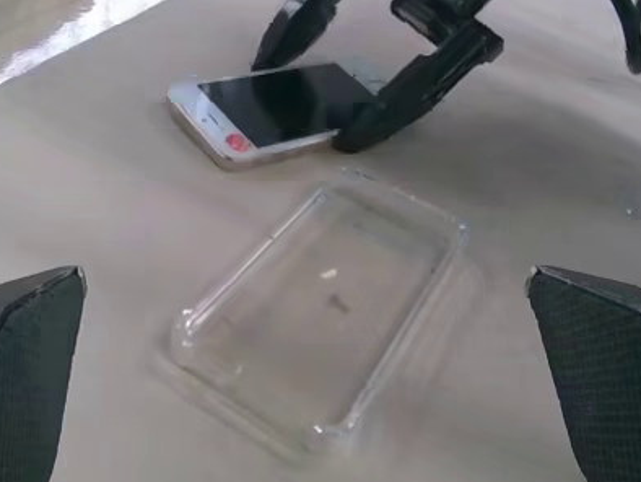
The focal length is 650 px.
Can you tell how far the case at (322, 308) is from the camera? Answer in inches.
Approximately 8.1 in.
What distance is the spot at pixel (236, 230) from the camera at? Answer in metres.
Approximately 0.225 m.
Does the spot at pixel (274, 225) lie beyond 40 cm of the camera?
Nope.
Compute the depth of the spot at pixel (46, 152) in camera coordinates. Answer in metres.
Approximately 0.228 m.
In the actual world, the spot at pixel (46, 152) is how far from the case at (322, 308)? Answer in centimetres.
Approximately 11.7 cm.
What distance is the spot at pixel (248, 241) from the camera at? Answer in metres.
Approximately 0.222 m.
